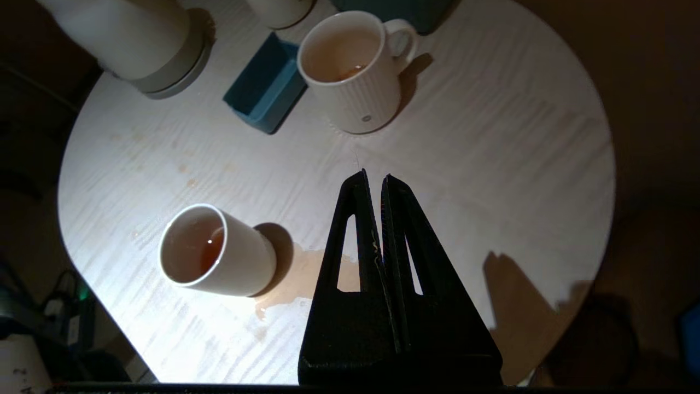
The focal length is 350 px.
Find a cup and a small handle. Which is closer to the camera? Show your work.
Cup: at (348, 66), depth ≈ 41.5 cm
Small handle: at (397, 26), depth ≈ 35.5 cm
Compare the depths: 35.5 < 41.5
Answer: small handle
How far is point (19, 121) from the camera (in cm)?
201.8
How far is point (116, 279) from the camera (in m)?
0.45
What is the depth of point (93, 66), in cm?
232.4
